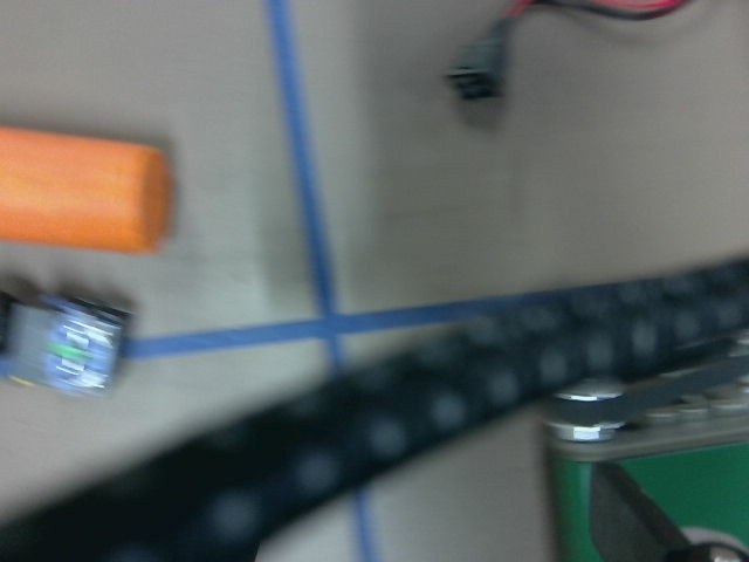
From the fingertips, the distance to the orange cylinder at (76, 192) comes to 16.4cm.
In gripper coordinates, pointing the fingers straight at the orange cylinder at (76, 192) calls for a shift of 12.8cm left and 8.6cm up.
